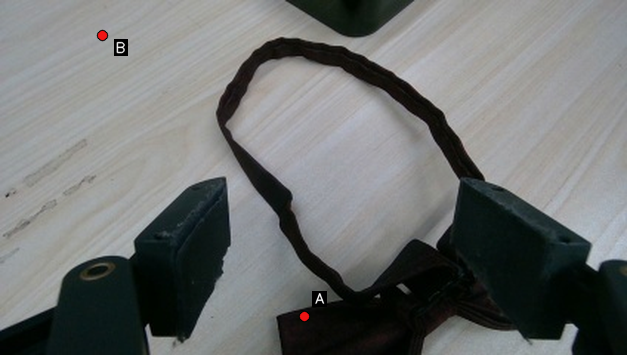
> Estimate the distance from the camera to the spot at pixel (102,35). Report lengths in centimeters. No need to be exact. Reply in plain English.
Looking through the camera, the spot at pixel (102,35) is about 23 centimeters away.
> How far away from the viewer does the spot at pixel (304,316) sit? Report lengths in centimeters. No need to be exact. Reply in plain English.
The camera sees the spot at pixel (304,316) at a depth of 13 centimeters.
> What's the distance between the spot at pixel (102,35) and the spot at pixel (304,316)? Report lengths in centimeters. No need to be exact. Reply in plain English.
Between the spot at pixel (102,35) and the spot at pixel (304,316), the distance is 24 centimeters.
